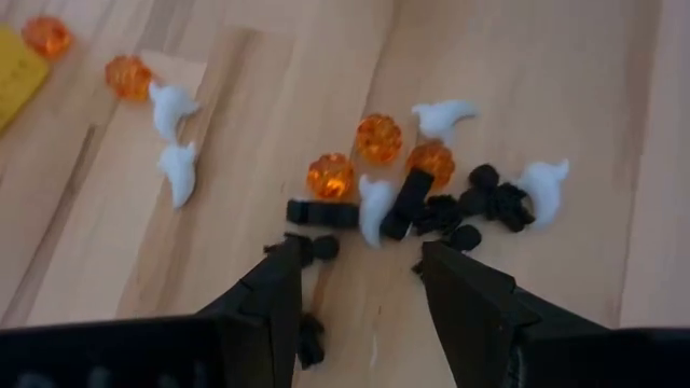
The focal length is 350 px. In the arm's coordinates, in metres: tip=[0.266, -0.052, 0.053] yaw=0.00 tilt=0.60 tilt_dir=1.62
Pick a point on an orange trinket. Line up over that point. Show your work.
Orange trinket: pixel (331, 170)
Where the gripper would land: (373, 268)
Offset right in the image ~ -0.019 m
Offset up in the image ~ 0.044 m
Image right, in the arm's axes = (cos(yaw), sin(yaw)) = (cos(0.00), sin(0.00)) = (1.000, 0.000)
Image up, in the arm's axes = (-sin(yaw), cos(yaw)) = (0.000, 1.000)
Move = offset right * image right + offset up * image up = -0.019 * (1.000, 0.000) + 0.044 * (0.000, 1.000) = (-0.019, 0.044) m
New position = tip + move = (0.266, -0.052) + (-0.019, 0.044) = (0.247, -0.008) m
Length of the move = sqrt((-0.019)**2 + 0.044**2) = 0.048 m
Lined up before moving (within 0.02 m)? 0.048 >= 0.02, so no
